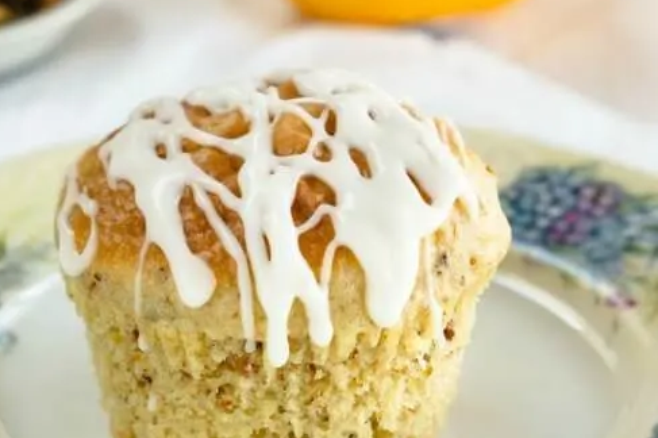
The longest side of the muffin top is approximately 6.5 cm.
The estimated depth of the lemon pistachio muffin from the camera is 34.9 cm.
